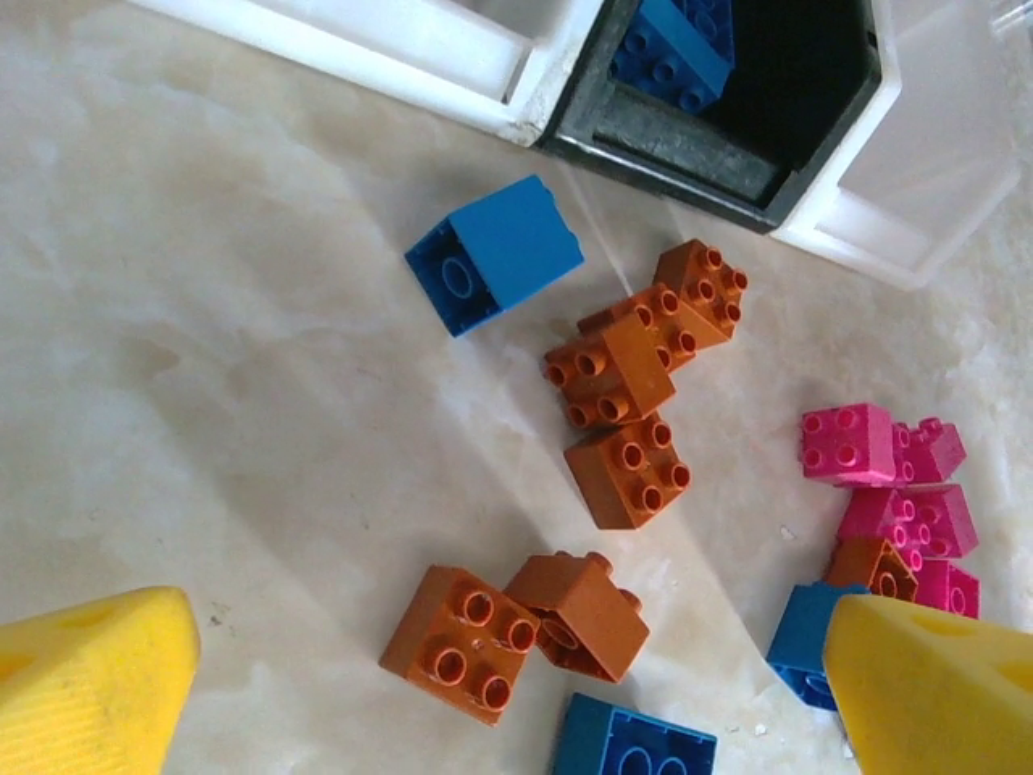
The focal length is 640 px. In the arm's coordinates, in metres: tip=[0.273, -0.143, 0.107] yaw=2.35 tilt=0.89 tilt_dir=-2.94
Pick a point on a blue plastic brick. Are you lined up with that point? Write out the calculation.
Blue plastic brick: at (504, 246)
Going straight down, the gripper lands at: (313, 592)
Gap right in the image ≈ 0.038 m
Gap up in the image ≈ 0.098 m
Image right, in the arm's axes = (cos(yaw), sin(yaw)) = (cos(2.35), sin(2.35)) = (-0.703, 0.711)
Image up, in the arm's axes = (-sin(yaw), cos(yaw)) = (-0.711, -0.703)
Move = gap right * image right + gap up * image up = 0.038 * (-0.703, 0.711) + 0.098 * (-0.711, -0.703) = (-0.096, -0.042) m
Goal = tip + move = (0.273, -0.143) + (-0.096, -0.042) = (0.177, -0.185) m
Distance to move = sqrt((-0.096)^2 + (-0.042)^2) = 0.105 m
Lined up (within 0.02 m)? 0.105 >= 0.02, so no
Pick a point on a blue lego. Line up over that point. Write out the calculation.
Blue lego: at (794, 654)
Going straight down, the gripper lands at: (313, 592)
Gap right in the image ≈ 0.192 m
Gap up in the image ≈ -0.028 m
Image right, in the arm's axes = (cos(yaw), sin(yaw)) = (cos(2.35), sin(2.35)) = (-0.703, 0.711)
Image up, in the arm's axes = (-sin(yaw), cos(yaw)) = (-0.711, -0.703)
Move = gap right * image right + gap up * image up = 0.192 * (-0.703, 0.711) + (-0.028) * (-0.711, -0.703) = (-0.115, 0.156) m
Goal = tip + move = (0.273, -0.143) + (-0.115, 0.156) = (0.158, 0.013) m
Distance to move = sqrt((-0.115)^2 + 0.156^2) = 0.194 m
Lined up before the move (within 0.02 m)? 0.194 >= 0.02, so no
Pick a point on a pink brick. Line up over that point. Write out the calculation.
Pink brick: at (848, 439)
Going straight down, the gripper lands at: (313, 592)
Gap right in the image ≈ 0.222 m
Gap up in the image ≈ 0.060 m
Image right, in the arm's axes = (cos(yaw), sin(yaw)) = (cos(2.35), sin(2.35)) = (-0.703, 0.711)
Image up, in the arm's axes = (-sin(yaw), cos(yaw)) = (-0.711, -0.703)
Move = gap right * image right + gap up * image up = 0.222 * (-0.703, 0.711) + 0.060 * (-0.711, -0.703) = (-0.199, 0.116) m
Goal = tip + move = (0.273, -0.143) + (-0.199, 0.116) = (0.074, -0.027) m
Distance to move = sqrt((-0.199)^2 + 0.116^2) = 0.230 m
Lined up before the move (within 0.02 m)? 0.230 >= 0.02, so no
